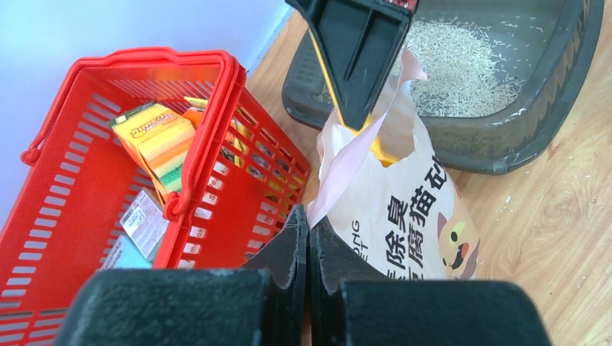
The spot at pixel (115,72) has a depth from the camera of 40.2 cm.
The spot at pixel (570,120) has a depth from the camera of 35.3 cm.
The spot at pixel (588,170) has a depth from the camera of 33.2 cm.
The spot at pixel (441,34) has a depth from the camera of 44.9 cm.
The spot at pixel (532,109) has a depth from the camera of 27.1 cm.
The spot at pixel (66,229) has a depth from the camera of 44.3 cm.
